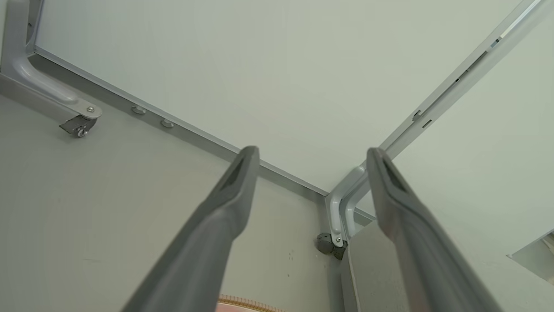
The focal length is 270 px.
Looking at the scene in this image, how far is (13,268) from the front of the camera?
456 mm

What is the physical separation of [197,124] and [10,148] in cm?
39.8

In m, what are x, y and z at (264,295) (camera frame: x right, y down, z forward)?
(-0.028, 0.328, 0.658)

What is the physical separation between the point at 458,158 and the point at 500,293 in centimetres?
47.7

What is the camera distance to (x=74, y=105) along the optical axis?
64.1cm

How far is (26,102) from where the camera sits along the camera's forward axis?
0.646m

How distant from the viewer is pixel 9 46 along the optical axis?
21.83 inches

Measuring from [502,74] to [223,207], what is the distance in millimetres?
925

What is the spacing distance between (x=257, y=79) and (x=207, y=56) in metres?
0.137

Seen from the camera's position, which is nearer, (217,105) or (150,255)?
(150,255)

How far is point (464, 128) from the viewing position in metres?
0.796

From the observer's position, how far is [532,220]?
1.055 metres

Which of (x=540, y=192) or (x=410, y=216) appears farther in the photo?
(x=540, y=192)

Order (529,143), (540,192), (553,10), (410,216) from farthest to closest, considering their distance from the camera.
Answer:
(540,192) > (529,143) > (553,10) > (410,216)

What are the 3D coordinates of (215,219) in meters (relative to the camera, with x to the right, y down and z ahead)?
(-0.017, 0.018, 0.078)

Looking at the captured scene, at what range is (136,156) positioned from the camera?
733 mm

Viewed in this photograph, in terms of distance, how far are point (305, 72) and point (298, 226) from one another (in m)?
0.481

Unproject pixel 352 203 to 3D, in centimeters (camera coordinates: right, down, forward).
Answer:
(27.6, 17.0, 96.6)

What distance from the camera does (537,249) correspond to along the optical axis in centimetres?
285.6

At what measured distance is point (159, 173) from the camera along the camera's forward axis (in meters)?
0.736

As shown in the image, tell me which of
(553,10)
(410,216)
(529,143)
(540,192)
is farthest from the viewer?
(540,192)

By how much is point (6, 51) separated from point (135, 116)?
12.40 inches

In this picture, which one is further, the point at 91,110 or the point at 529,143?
the point at 529,143
